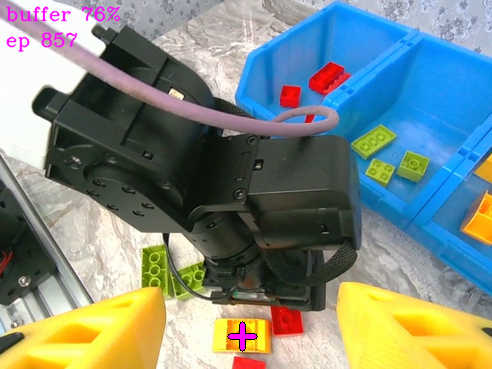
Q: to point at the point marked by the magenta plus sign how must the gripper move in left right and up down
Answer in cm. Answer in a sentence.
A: The planar move that aligns the end effector with the point marked by the magenta plus sign is 0.5cm left and 20.7cm down.
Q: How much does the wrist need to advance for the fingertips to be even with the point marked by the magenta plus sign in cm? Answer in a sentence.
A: To be level with the point marked by the magenta plus sign, the gripper must still advance 14.7cm.
